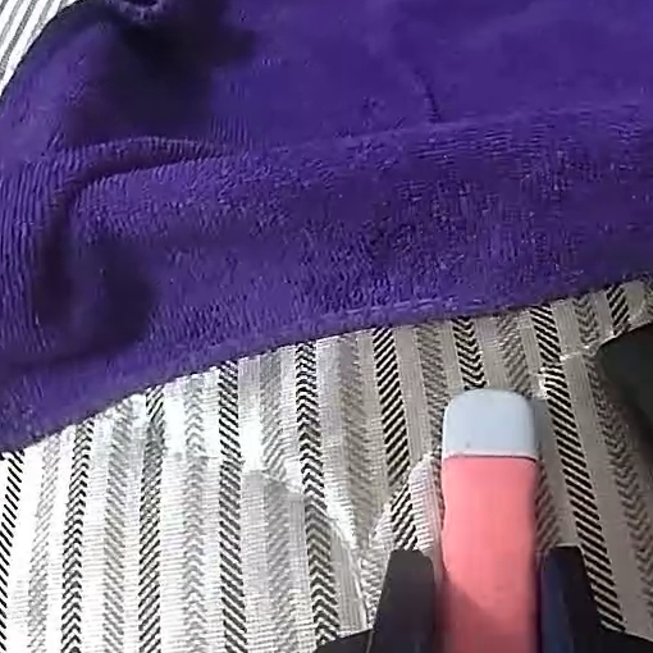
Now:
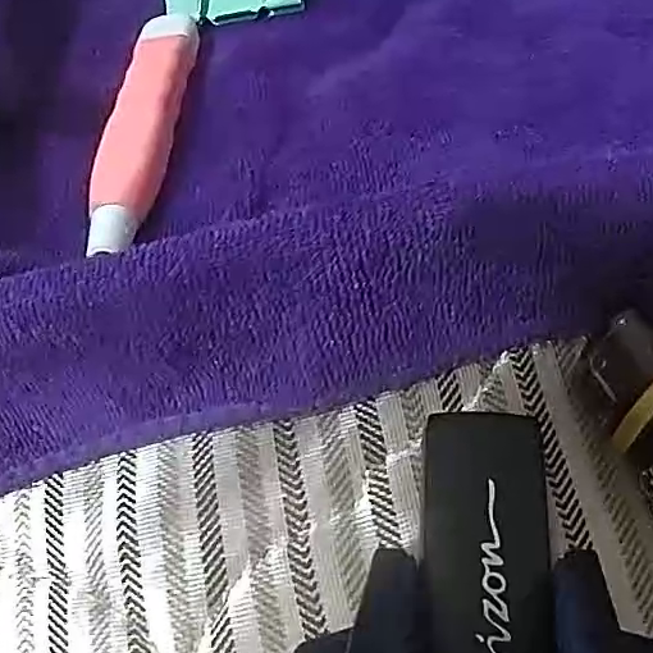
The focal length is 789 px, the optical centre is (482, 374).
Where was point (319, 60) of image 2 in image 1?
[475, 16]
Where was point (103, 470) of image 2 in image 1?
[280, 358]
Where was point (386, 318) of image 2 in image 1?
[574, 224]
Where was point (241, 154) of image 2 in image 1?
[410, 89]
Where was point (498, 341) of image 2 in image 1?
out of view
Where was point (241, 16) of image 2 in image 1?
out of view
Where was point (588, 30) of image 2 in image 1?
out of view
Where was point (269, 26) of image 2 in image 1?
out of view
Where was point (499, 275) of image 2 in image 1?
out of view
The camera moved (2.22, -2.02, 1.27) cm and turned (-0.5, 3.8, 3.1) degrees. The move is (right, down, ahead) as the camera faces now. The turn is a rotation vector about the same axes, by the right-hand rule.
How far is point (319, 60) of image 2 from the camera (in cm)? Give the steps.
Same point in image 1: (475, 16)
Lens distortion: too large to triangulate
Estimated depth ≈ 19.5 cm
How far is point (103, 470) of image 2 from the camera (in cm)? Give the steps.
Same point in image 1: (280, 358)
Lens distortion: too large to triangulate
Estimated depth ≈ 13.8 cm
